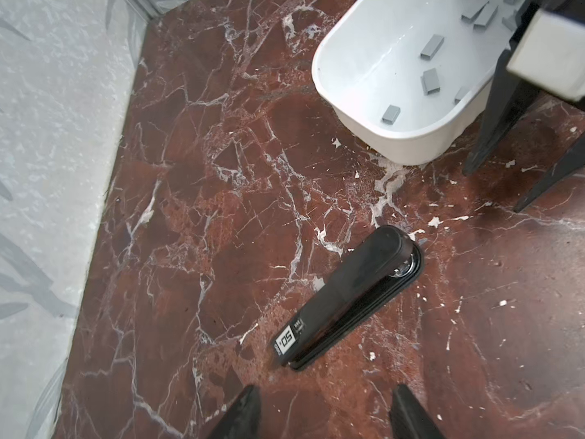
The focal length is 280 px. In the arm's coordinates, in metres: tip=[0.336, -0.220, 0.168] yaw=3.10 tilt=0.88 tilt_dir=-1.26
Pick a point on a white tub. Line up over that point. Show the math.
White tub: pixel (370, 66)
Going straight down, the gripper lands at: (397, 369)
Gap right in the picture ~ -0.001 m
Gap up in the picture ~ 0.308 m
Picture right, in the arm's axes = (cos(yaw), sin(yaw)) = (cos(3.10), sin(3.10)) = (-0.999, 0.042)
Picture up, in the arm's axes = (-sin(yaw), cos(yaw)) = (-0.042, -0.999)
Move = gap right * picture right + gap up * picture up = -0.001 * (-0.999, 0.042) + 0.308 * (-0.042, -0.999) = (-0.012, -0.308) m
New position = tip + move = (0.336, -0.220) + (-0.012, -0.308) = (0.324, -0.528) m
Distance to move = sqrt((-0.012)**2 + (-0.308)**2) = 0.308 m
Already lined up (within 0.02 m)? 0.308 >= 0.02, so no
